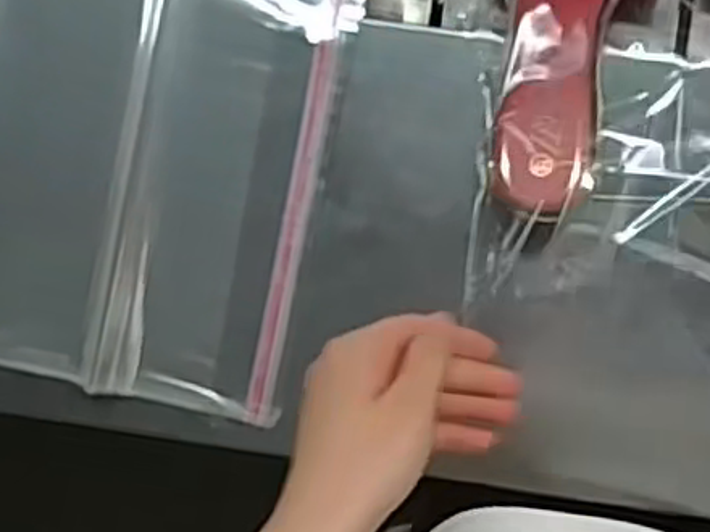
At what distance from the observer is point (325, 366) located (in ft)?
1.48

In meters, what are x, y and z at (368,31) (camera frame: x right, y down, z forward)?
(0.008, -0.121, 0.544)

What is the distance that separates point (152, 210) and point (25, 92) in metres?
0.09

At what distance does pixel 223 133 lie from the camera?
568 mm

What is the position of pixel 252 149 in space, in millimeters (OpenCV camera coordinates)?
(-54, -63, 570)

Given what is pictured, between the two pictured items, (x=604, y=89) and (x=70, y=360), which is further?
(x=70, y=360)

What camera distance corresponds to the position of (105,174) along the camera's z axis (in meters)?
0.56

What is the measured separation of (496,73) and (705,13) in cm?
12.7

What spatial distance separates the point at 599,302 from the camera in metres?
0.53

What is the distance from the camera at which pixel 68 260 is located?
57.3 cm

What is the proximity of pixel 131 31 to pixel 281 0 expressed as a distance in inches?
3.13

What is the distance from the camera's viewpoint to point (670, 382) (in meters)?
0.53

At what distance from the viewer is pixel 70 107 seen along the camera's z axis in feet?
1.86

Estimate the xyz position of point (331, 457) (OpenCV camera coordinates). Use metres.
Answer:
(-0.009, 0.079, 0.429)

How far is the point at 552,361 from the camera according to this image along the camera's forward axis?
539 mm

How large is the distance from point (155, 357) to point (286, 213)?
105mm

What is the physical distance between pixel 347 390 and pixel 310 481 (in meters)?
0.04

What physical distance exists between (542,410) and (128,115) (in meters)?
0.27

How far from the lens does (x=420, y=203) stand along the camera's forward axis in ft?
1.82
